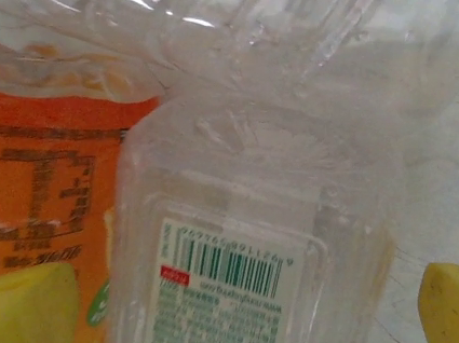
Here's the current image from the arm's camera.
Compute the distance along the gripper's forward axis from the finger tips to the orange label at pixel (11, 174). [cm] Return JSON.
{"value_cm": 0.8}
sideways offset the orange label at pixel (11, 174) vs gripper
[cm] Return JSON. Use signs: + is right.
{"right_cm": -5.1}
